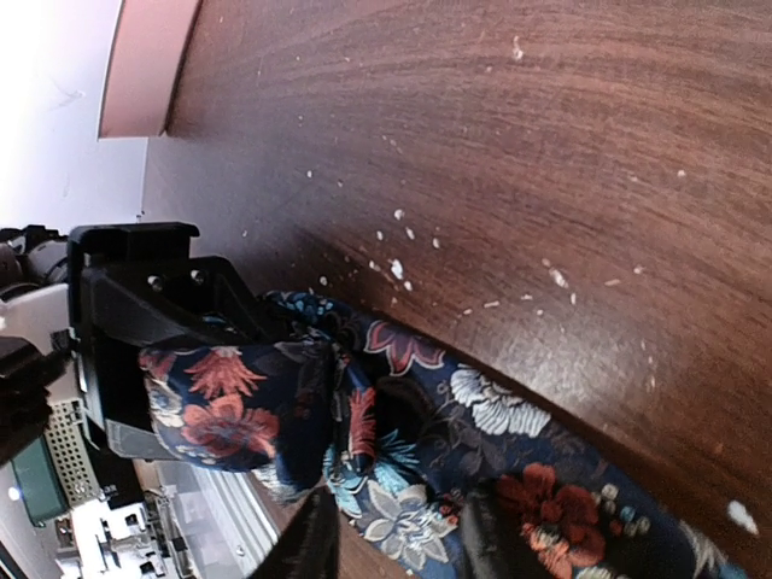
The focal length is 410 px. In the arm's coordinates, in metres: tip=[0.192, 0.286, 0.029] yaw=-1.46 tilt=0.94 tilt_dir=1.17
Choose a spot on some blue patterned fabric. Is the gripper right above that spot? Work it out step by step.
Blue patterned fabric: pixel (355, 404)
Where the gripper would land: (429, 492)
Gap right in the picture ≈ -0.019 m
Gap up in the picture ≈ 0.023 m
Picture right, in the arm's axes = (cos(yaw), sin(yaw)) = (cos(-1.46), sin(-1.46)) = (0.111, -0.994)
Picture up, in the arm's axes = (-sin(yaw), cos(yaw)) = (0.994, 0.111)
Move = gap right × picture right + gap up × picture up = -0.019 × (0.111, -0.994) + 0.023 × (0.994, 0.111) = (0.021, 0.021) m
New position = tip + move = (0.192, 0.286) + (0.021, 0.021) = (0.213, 0.307) m
Length of the move = √(0.021² + 0.021²) = 0.030 m
Lined up (within 0.02 m)? 0.030 ≥ 0.02, so no
